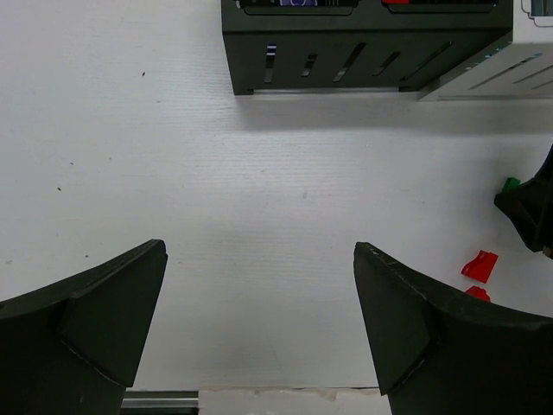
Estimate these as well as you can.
Is the spot at column 458, row 163 further away from the camera than the spot at column 487, row 305? -> yes
Determine whether the spot at column 120, row 386 is positioned farther from the camera than the spot at column 222, row 143. -> no
What's the depth of the spot at column 222, row 195 in this frame? Reply in plain English. -> The estimated depth of the spot at column 222, row 195 from the camera is 0.342 m.
What's the length of the vector from the spot at column 458, row 163 to the spot at column 222, row 195? Reply in plain English. -> The segment joining the spot at column 458, row 163 and the spot at column 222, row 195 has a length of 0.247 m.
Give the depth of the spot at column 525, row 284 relative to the camera. Reply in plain English. -> The camera depth at the spot at column 525, row 284 is 0.361 m.
How far does the camera sit from the spot at column 54, row 41? Reply in plain English. -> The z-distance from the camera to the spot at column 54, row 41 is 0.329 m.
